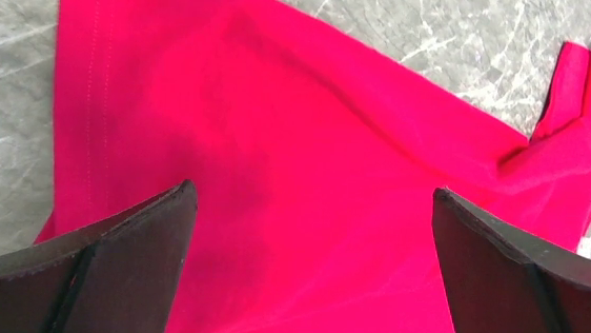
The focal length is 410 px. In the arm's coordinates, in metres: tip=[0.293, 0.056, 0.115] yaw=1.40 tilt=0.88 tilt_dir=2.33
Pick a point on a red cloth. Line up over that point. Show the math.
Red cloth: at (310, 154)
Where the gripper would land: (214, 145)
Offset right in the image ~ 0.061 m
Offset up in the image ~ -0.013 m
Image right, in the arm's axes = (cos(yaw), sin(yaw)) = (cos(1.40), sin(1.40)) = (0.170, 0.985)
Image up, in the arm's axes = (-sin(yaw), cos(yaw)) = (-0.985, 0.170)
Move = offset right * image right + offset up * image up = 0.061 * (0.170, 0.985) + (-0.013) * (-0.985, 0.170) = (0.023, 0.058) m
Goal = tip + move = (0.293, 0.056) + (0.023, 0.058) = (0.316, 0.114) m
Length of the move = sqrt(0.023**2 + 0.058**2) = 0.062 m
Lined up before the move (within 0.02 m)? 0.062 >= 0.02, so no
